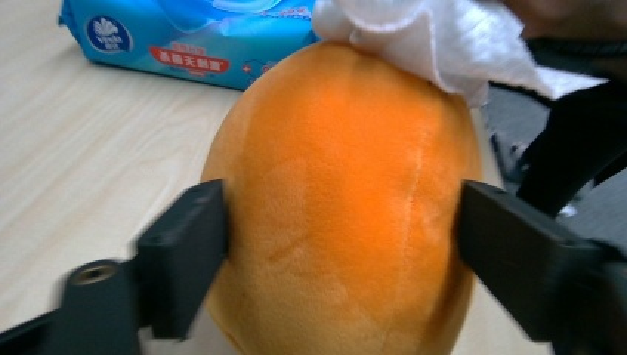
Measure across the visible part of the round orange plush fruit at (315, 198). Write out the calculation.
Physical span ≈ 6.6 cm
Edges: (226, 198), (457, 198)
Apparent span = 457 − 226 = 231 px
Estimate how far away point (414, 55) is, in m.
0.093
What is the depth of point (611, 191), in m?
1.301
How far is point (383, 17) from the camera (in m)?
0.104
